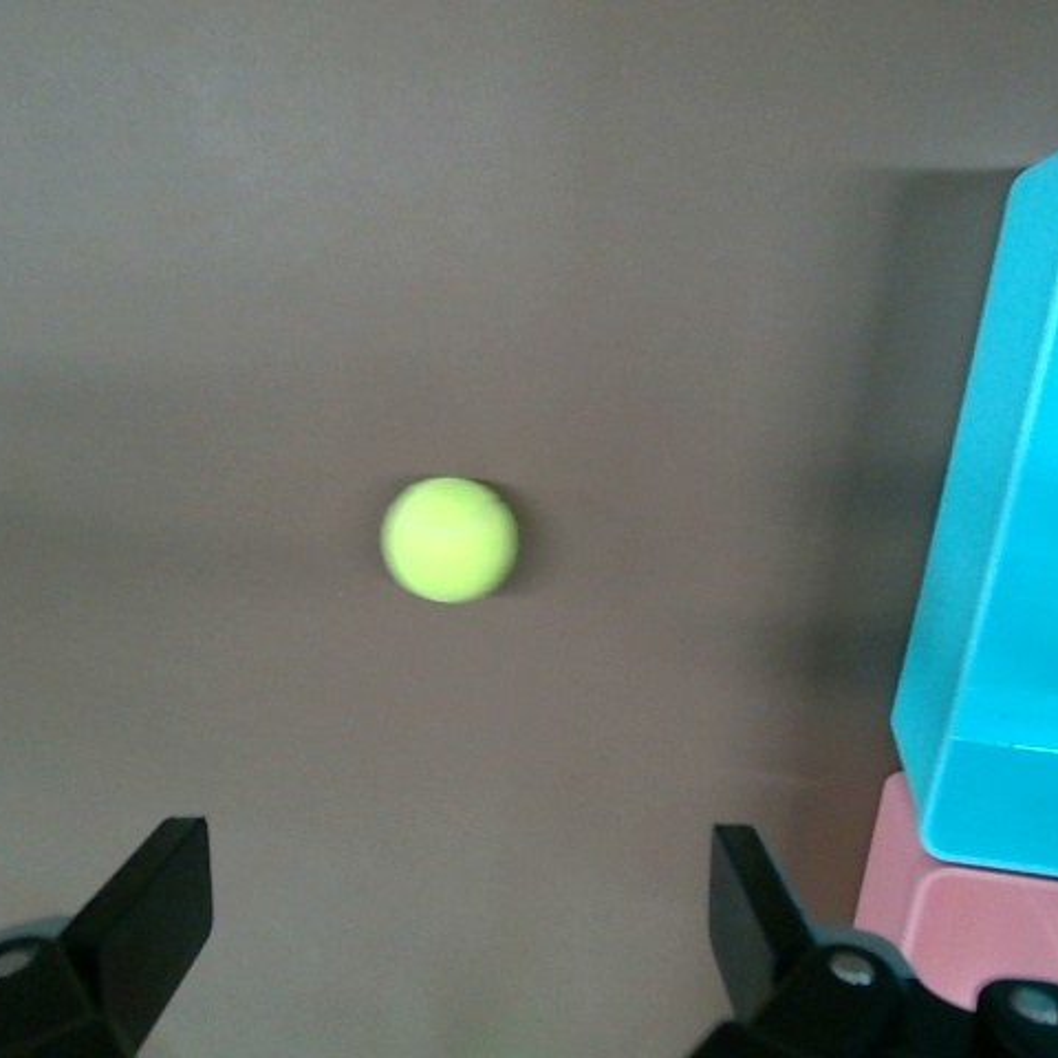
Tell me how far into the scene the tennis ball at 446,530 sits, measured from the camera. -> 441 millimetres
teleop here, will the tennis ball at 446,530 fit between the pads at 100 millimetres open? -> Yes
